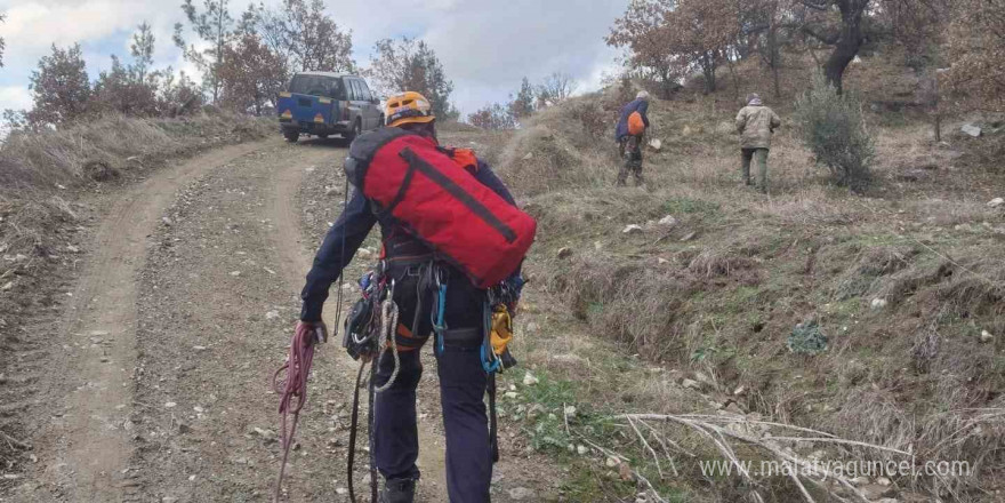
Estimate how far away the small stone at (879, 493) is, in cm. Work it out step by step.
Endpoints: (862, 493), (893, 488)
True span ~ 17.2 cm
Span in pixels = sqrt((893 - 862)**2 + (493 - 488)**2) = 31 px
Focal length ~ 720 px
Distance from the camera = focal length * true span / span in pixels = 720 * 17.2 / 31 = 399.5 cm
